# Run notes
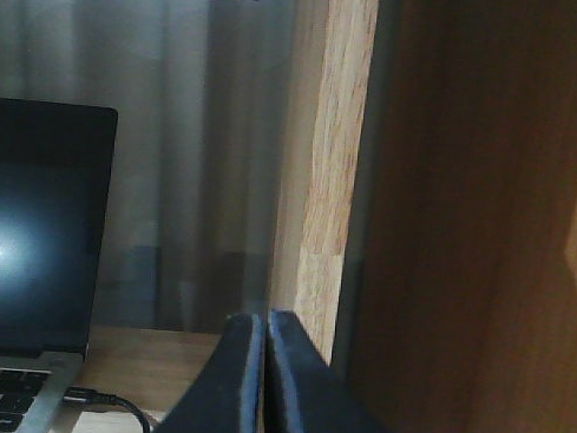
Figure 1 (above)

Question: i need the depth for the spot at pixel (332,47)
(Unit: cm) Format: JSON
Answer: {"result_cm": 23.9}

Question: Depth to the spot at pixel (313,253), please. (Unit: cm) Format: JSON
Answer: {"result_cm": 23.4}

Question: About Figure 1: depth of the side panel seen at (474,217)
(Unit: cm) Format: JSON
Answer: {"result_cm": 46.0}

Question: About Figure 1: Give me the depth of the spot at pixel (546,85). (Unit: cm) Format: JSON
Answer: {"result_cm": 36.9}

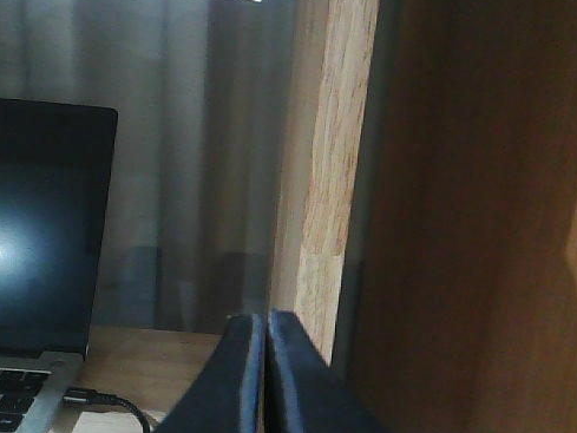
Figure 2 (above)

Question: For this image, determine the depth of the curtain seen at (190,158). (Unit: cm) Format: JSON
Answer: {"result_cm": 61.0}

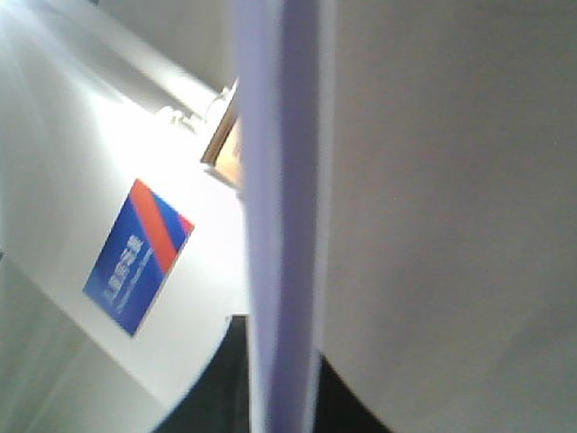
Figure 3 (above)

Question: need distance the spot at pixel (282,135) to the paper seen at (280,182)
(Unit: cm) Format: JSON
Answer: {"result_cm": 10.3}

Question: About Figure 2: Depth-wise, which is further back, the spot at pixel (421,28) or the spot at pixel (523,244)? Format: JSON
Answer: {"result": "spot at pixel (421,28)"}

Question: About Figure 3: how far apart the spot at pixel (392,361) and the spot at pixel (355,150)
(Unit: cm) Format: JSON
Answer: {"result_cm": 27.6}

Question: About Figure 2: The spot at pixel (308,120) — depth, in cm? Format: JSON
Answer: {"result_cm": 27.7}

